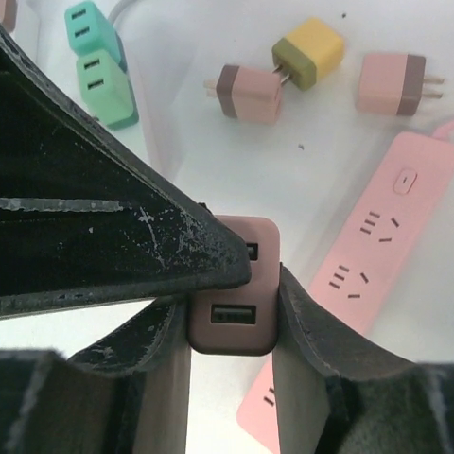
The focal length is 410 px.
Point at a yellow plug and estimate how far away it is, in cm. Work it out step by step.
Location: (309, 51)
Edge pixels: (293, 31), (325, 74)
Span in pixels = sqrt((325 - 293)^2 + (74 - 31)^2) = 54 px
Physical span ≈ 4.3 cm
Depth = focal length * physical span / span in pixels = 410 * 4.3 / 54 = 32.6 cm
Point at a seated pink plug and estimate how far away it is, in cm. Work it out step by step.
Location: (245, 89)
Edge pixels: (238, 119), (247, 67)
Span in pixels = sqrt((247 - 238)^2 + (119 - 67)^2) = 53 px
Physical span ≈ 4.1 cm
Depth = focal length * physical span / span in pixels = 410 * 4.1 / 53 = 31.7 cm
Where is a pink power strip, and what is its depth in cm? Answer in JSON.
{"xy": [359, 271], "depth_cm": 26.3}
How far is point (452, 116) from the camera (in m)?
0.31
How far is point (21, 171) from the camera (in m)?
0.10
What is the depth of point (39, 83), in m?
0.10
